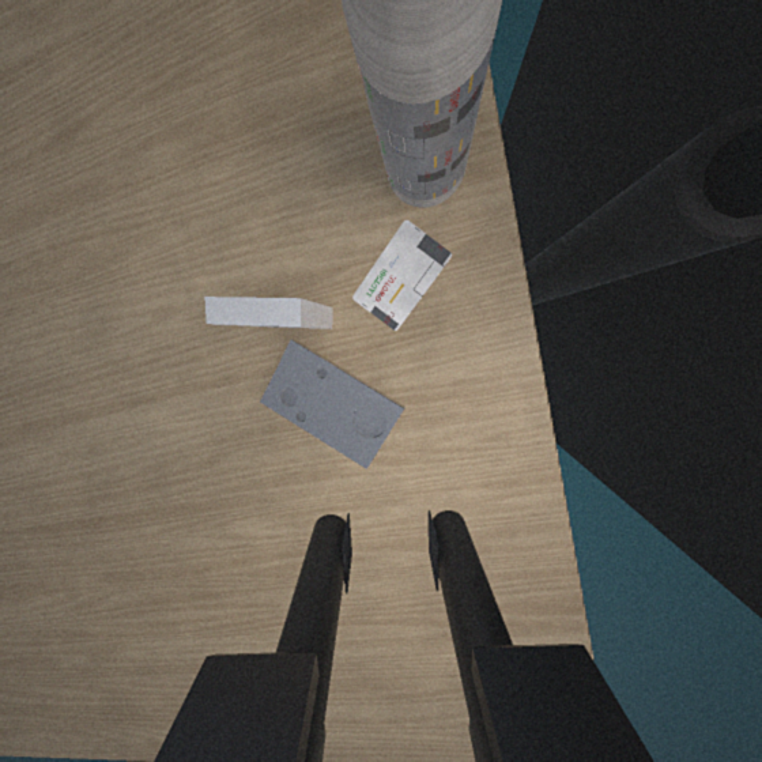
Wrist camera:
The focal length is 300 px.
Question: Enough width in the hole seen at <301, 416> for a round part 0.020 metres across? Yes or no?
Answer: no

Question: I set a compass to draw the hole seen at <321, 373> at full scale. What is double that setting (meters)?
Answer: 0.011

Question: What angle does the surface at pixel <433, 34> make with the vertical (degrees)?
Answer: 28

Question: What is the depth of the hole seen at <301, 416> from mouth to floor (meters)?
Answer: 0.006

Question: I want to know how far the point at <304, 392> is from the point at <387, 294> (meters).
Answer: 0.126

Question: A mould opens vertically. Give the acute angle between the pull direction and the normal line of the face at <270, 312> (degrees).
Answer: 0

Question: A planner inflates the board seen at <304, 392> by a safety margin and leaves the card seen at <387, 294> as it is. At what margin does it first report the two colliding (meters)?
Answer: 0.058

